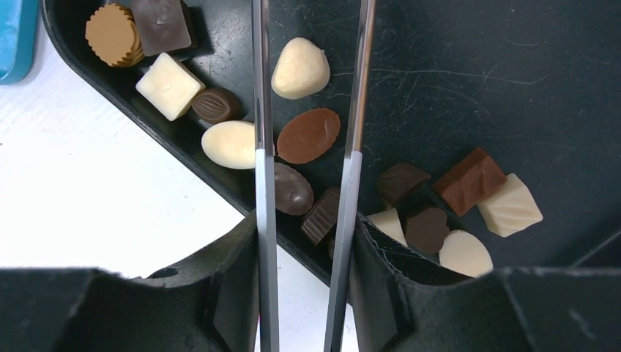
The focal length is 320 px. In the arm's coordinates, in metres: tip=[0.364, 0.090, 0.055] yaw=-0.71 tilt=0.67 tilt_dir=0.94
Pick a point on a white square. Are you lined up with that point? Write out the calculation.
White square: at (169, 86)
Where the gripper would land if lowered straight down: (309, 196)
Error right in the image ~ -0.076 m
Error up in the image ~ 0.060 m
Image right, in the arm's axes = (cos(yaw), sin(yaw)) = (cos(-0.71), sin(-0.71)) = (0.758, -0.652)
Image up, in the arm's axes = (-sin(yaw), cos(yaw)) = (0.652, 0.758)
Move = error right * image right + error up * image up = -0.076 * (0.758, -0.652) + 0.060 * (0.652, 0.758) = (-0.018, 0.095) m
New position = tip + move = (0.364, 0.090) + (-0.018, 0.095) = (0.346, 0.185) m
Length of the move = sqrt((-0.018)**2 + 0.095**2) = 0.097 m
Lined up (within 0.02 m)? 0.097 >= 0.02, so no
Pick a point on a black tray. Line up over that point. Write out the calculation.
Black tray: at (494, 78)
Where the gripper would land if lowered straight down: (309, 196)
Error right in the image ~ 0.099 m
Error up in the image ~ 0.064 m
Image right, in the arm's axes = (cos(yaw), sin(yaw)) = (cos(-0.71), sin(-0.71)) = (0.758, -0.652)
Image up, in the arm's axes = (-sin(yaw), cos(yaw)) = (0.652, 0.758)
Move = error right * image right + error up * image up = 0.099 * (0.758, -0.652) + 0.064 * (0.652, 0.758) = (0.117, -0.016) m
New position = tip + move = (0.364, 0.090) + (0.117, -0.016) = (0.481, 0.074) m
Length of the move = sqrt(0.117**2 + (-0.016)**2) = 0.118 m
Lined up before moving (within 0.02 m)? 0.118 >= 0.02, so no
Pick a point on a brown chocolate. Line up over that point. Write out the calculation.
Brown chocolate: at (475, 177)
Where the gripper would land if lowered straight down: (309, 196)
Error right in the image ~ 0.090 m
Error up in the image ~ 0.012 m
Image right, in the arm's axes = (cos(yaw), sin(yaw)) = (cos(-0.71), sin(-0.71)) = (0.758, -0.652)
Image up, in the arm's axes = (-sin(yaw), cos(yaw)) = (0.652, 0.758)
Move = error right * image right + error up * image up = 0.090 * (0.758, -0.652) + 0.012 * (0.652, 0.758) = (0.076, -0.050) m
New position = tip + move = (0.364, 0.090) + (0.076, -0.050) = (0.440, 0.040) m
Length of the move = sqrt(0.076**2 + (-0.050)**2) = 0.091 m
Lined up before moving (within 0.02 m)? 0.091 >= 0.02, so no
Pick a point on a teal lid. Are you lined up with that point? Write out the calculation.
Teal lid: at (24, 21)
Where the gripper would land if lowered straight down: (309, 196)
Error right in the image ~ -0.164 m
Error up in the image ~ 0.096 m
Image right, in the arm's axes = (cos(yaw), sin(yaw)) = (cos(-0.71), sin(-0.71)) = (0.758, -0.652)
Image up, in the arm's axes = (-sin(yaw), cos(yaw)) = (0.652, 0.758)
Move = error right * image right + error up * image up = -0.164 * (0.758, -0.652) + 0.096 * (0.652, 0.758) = (-0.062, 0.180) m
New position = tip + move = (0.364, 0.090) + (-0.062, 0.180) = (0.302, 0.270) m
Length of the move = sqrt((-0.062)**2 + 0.180**2) = 0.190 m
Lined up (within 0.02 m)? 0.190 >= 0.02, so no
